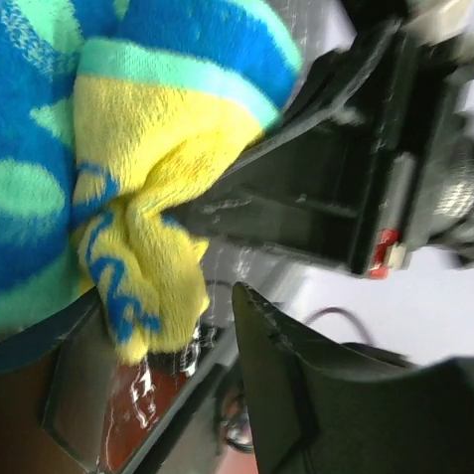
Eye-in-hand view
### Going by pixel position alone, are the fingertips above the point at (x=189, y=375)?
yes

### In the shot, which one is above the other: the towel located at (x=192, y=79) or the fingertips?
the towel located at (x=192, y=79)

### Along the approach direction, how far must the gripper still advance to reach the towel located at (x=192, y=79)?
about 0.034 m

